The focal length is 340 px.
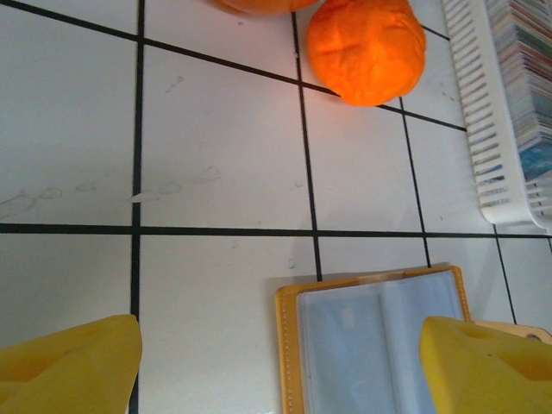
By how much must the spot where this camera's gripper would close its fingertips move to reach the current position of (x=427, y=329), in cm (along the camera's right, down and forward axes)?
(3.9, -0.2, -0.4)

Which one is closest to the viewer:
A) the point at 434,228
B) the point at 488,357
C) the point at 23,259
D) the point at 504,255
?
the point at 488,357

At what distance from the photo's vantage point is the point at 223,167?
0.182 m

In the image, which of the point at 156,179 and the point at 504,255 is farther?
the point at 504,255

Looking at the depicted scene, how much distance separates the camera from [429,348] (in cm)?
8.8

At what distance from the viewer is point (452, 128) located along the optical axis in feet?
1.002

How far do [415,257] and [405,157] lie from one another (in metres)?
0.077

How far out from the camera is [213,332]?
160 millimetres

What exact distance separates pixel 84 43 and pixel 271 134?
0.104 meters

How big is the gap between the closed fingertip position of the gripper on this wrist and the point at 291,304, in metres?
0.082

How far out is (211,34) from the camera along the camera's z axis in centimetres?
19.8

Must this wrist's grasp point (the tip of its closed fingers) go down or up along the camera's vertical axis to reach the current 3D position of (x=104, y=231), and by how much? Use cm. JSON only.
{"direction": "up", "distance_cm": 2.4}

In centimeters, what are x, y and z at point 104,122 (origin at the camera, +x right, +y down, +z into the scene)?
(-7.8, -4.0, 15.7)

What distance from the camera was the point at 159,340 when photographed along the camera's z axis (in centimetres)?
14.8

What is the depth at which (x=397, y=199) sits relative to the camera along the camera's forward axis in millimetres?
245

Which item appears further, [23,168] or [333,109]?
[333,109]

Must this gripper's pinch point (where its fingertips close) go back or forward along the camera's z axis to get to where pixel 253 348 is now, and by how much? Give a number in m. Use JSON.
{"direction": "forward", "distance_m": 0.074}

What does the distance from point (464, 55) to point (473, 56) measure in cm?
1.2

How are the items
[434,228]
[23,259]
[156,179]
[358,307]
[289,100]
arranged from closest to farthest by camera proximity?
[23,259], [156,179], [358,307], [289,100], [434,228]

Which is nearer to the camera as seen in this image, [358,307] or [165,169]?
[165,169]

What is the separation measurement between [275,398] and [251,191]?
0.106m

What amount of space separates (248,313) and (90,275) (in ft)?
0.245

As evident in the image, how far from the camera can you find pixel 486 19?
0.981ft

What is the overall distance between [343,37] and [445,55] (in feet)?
0.626

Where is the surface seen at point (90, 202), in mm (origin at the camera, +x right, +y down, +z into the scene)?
(-79, -3, 146)

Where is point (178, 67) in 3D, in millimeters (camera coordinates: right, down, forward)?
(-51, -76, 182)

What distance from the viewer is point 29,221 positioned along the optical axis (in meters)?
0.134
